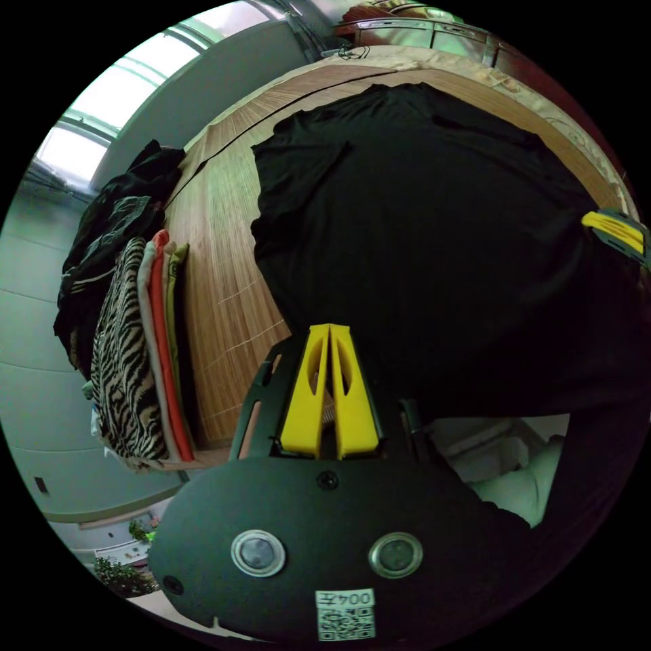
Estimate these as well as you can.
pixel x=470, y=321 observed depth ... 0.142 m
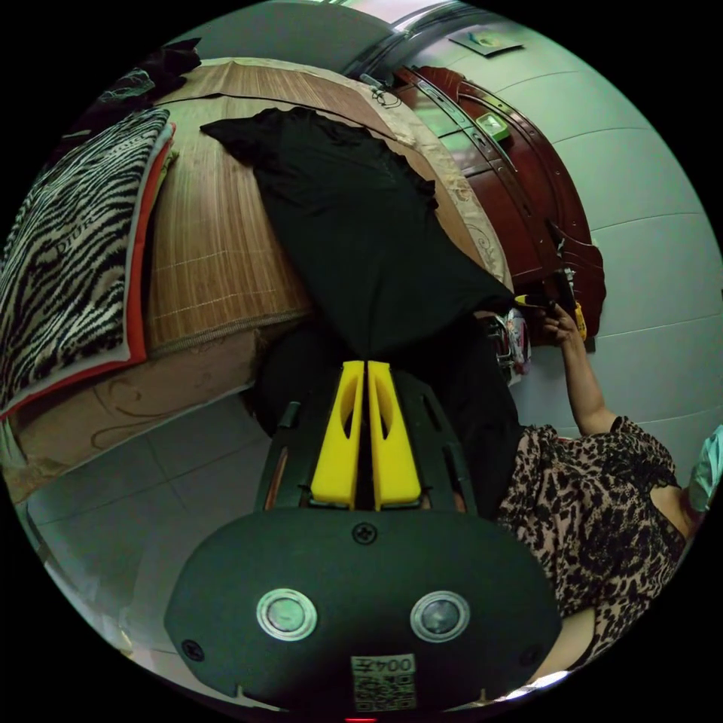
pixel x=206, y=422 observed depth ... 0.626 m
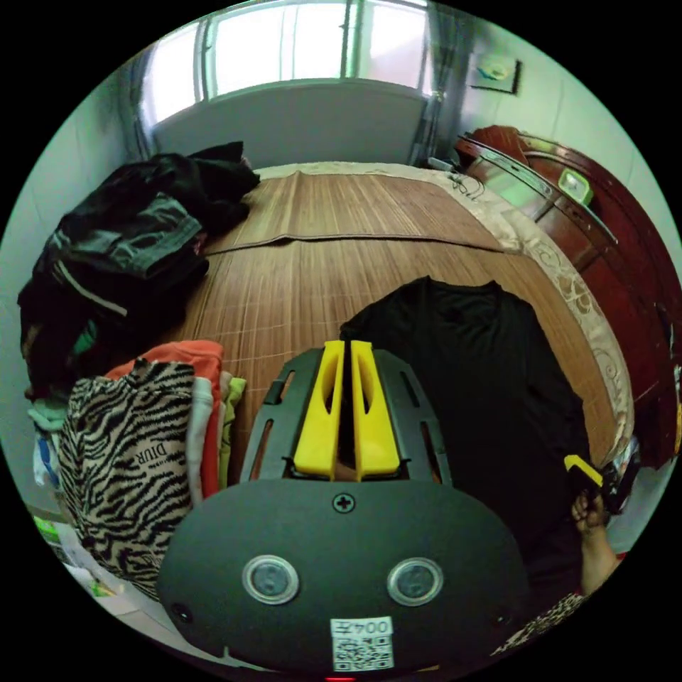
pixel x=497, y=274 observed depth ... 0.470 m
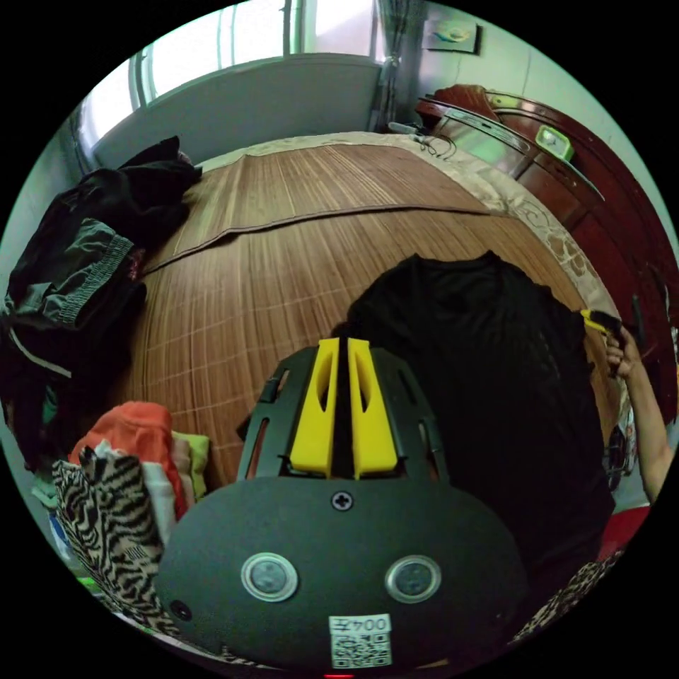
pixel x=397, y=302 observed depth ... 0.282 m
